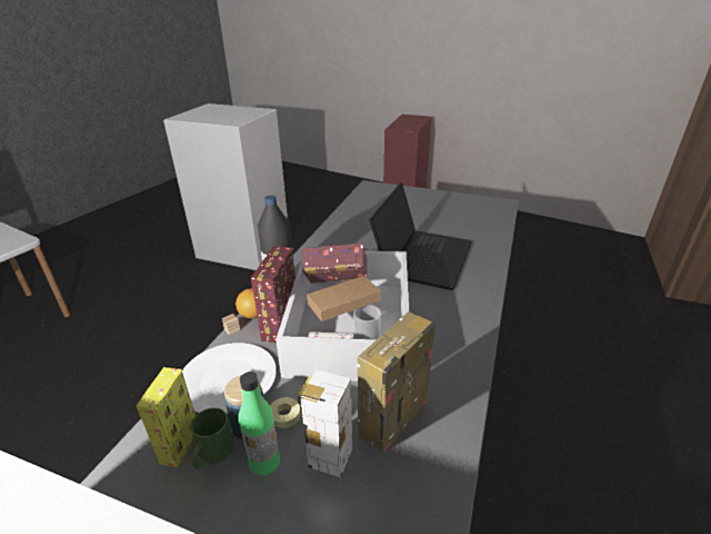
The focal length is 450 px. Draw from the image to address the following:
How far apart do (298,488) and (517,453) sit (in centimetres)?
115.4

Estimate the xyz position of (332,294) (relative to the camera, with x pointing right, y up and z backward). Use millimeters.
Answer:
(-59, -70, -1155)

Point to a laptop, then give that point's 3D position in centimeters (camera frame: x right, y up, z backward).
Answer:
(421, 247), at (22.9, 6.7, -155.6)

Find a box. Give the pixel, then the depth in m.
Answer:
(393,379), 0.814 m

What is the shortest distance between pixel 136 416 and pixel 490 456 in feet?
4.680

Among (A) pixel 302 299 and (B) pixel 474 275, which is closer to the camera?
(A) pixel 302 299

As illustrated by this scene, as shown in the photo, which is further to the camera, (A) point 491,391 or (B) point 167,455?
(A) point 491,391

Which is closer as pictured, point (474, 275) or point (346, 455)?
point (346, 455)

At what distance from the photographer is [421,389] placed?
95.2 cm

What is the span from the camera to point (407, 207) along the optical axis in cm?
160.7

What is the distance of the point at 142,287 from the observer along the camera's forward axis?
263.9 centimetres

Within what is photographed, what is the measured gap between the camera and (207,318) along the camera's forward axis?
7.837 ft

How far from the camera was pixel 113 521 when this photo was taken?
379 millimetres

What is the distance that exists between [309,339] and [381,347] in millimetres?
232

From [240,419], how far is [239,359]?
1.101 feet

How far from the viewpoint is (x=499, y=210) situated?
1.824m

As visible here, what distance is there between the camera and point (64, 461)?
168.6 centimetres

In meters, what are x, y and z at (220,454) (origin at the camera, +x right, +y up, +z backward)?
(-0.263, -0.365, -0.875)

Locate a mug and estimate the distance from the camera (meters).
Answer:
[212,444], 0.852 meters

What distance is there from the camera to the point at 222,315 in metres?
2.411
